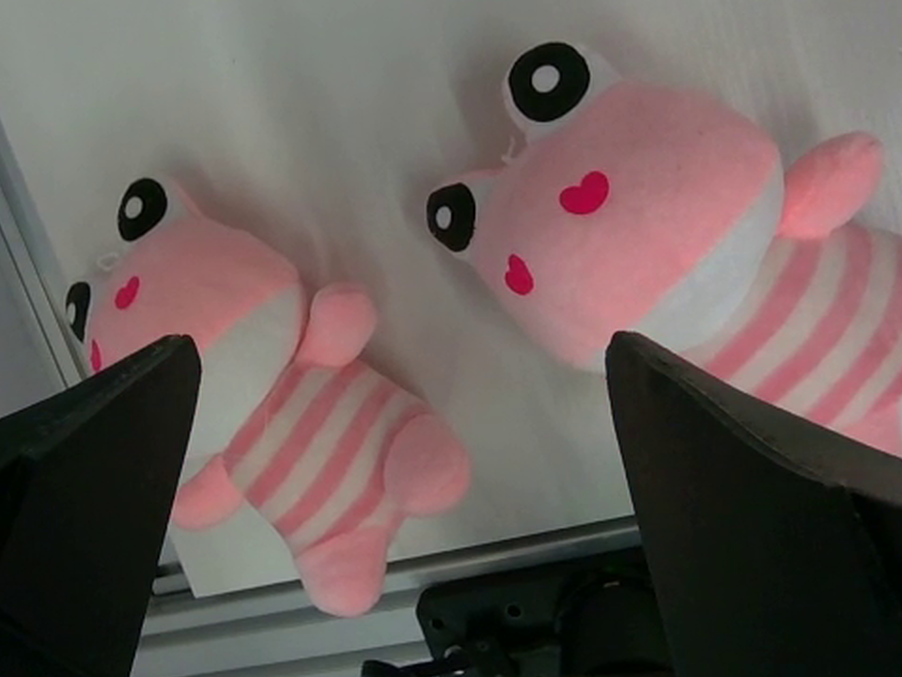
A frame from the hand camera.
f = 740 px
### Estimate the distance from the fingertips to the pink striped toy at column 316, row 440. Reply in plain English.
From the fingertips, the distance to the pink striped toy at column 316, row 440 comes to 6.5 in.

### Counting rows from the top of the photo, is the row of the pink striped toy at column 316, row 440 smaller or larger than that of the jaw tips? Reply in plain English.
The row number is larger for the pink striped toy at column 316, row 440.

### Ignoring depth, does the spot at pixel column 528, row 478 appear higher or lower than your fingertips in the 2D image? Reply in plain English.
The spot at pixel column 528, row 478 is lower in the 2D image.

